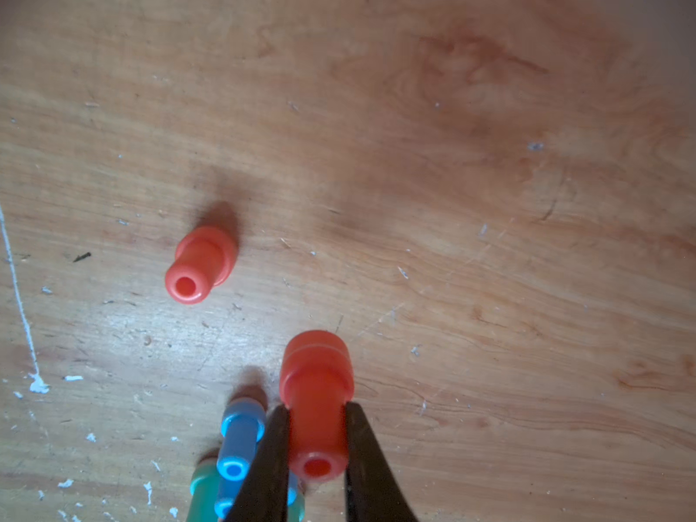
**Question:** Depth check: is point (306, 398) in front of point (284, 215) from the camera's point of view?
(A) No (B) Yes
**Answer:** B

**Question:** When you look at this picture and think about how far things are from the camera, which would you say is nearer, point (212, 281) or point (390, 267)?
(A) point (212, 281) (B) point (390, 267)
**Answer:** A

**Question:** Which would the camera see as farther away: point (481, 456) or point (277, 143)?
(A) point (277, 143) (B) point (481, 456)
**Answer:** B

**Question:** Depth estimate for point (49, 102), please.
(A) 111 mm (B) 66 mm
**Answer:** A

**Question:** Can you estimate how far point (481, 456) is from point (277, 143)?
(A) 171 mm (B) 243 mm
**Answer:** B

